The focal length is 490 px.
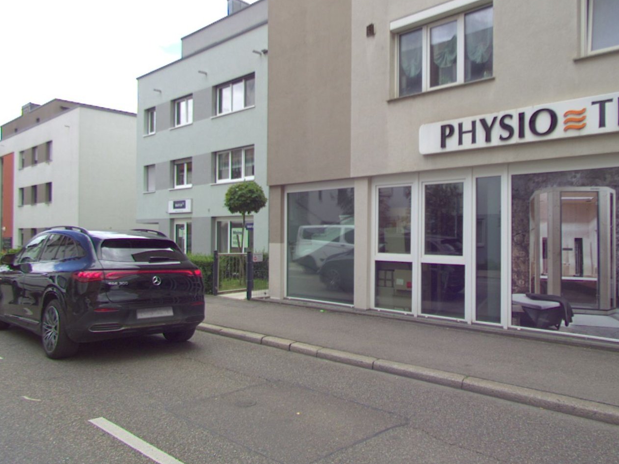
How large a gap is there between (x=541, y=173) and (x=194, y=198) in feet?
55.8

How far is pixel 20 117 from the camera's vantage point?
44160 millimetres

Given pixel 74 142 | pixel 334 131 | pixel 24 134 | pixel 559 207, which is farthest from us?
pixel 24 134

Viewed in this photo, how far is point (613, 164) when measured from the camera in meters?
6.38

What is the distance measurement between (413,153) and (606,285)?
3.66m

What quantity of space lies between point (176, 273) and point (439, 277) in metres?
5.21

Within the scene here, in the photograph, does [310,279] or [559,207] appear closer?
[559,207]

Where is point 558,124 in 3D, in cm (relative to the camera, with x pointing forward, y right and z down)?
(678, 357, -150)

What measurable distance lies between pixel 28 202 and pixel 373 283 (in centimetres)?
3634

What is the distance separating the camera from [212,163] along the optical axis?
21.0 meters

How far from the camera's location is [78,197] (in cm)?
3125

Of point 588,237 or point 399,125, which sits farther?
point 399,125

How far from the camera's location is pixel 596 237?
21.5ft

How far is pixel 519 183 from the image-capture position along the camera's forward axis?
24.1 feet

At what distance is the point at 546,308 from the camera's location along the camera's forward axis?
23.3ft

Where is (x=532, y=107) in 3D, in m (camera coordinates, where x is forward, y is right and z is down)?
(6.89, 3.24, -1.76)

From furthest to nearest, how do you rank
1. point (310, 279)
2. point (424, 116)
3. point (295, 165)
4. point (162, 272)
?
point (310, 279) > point (295, 165) > point (424, 116) > point (162, 272)

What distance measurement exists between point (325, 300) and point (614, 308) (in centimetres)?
674

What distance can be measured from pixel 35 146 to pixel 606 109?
1535 inches

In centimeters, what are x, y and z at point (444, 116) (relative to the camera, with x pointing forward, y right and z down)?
(804, 226, -188)

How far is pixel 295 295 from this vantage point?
11.6m

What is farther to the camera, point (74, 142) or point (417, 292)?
point (74, 142)

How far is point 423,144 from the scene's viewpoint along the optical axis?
8212 mm
